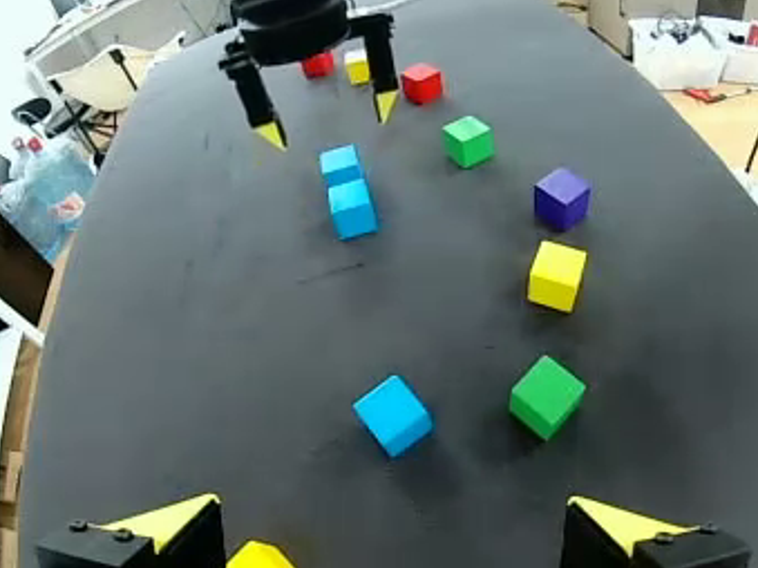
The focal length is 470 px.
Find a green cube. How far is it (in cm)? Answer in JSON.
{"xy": [544, 399], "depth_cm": 24.2}
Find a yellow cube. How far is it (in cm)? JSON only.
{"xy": [555, 278], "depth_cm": 27.7}
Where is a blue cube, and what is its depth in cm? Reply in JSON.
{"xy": [396, 417], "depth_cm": 25.4}
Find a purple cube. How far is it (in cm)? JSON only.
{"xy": [560, 197], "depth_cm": 30.8}
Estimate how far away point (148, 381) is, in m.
0.34
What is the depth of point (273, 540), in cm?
25.9
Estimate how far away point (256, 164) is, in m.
0.45
